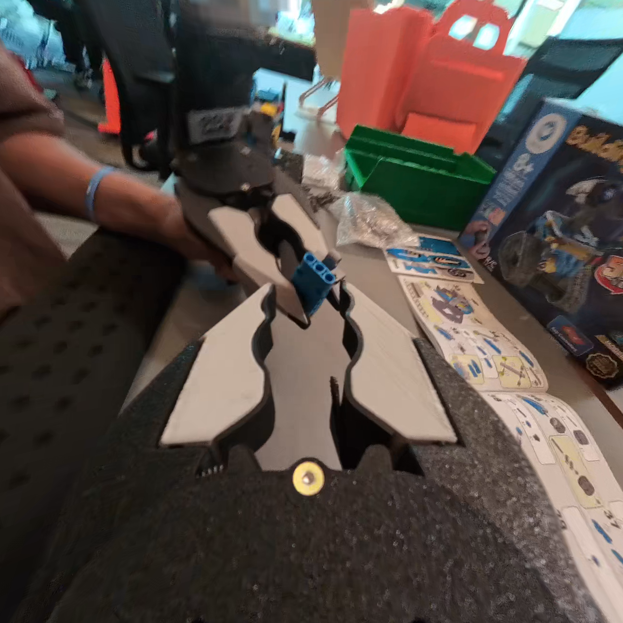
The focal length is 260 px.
From where the camera stands, is the surface at (525, 368) or the surface at (485, 37) closer?
[A] the surface at (485, 37)
[B] the surface at (525, 368)
[B]
Of the surface at (43, 23) and the surface at (247, 354), which sits deeper in the scene?
[A] the surface at (43, 23)
[B] the surface at (247, 354)
[A]
i need the depth for the surface at (414, 78)
[A] 35 centimeters
[B] 51 centimeters
[C] 75 centimeters
[B]
How far away does the surface at (506, 210) sit from the point where this was shot?
[A] 42 centimeters
[B] 12 centimeters
[C] 22 centimeters
[A]
How far away does the surface at (148, 4) sit from the point where this was shot?
[A] 22 centimeters
[B] 37 centimeters
[C] 98 centimeters
[D] 60 centimeters
[C]
Measure how far the surface at (43, 23) and the surface at (148, 4) are from each other.
[A] 85 centimeters
[B] 177 centimeters
[C] 41 centimeters
[D] 367 centimeters
[D]
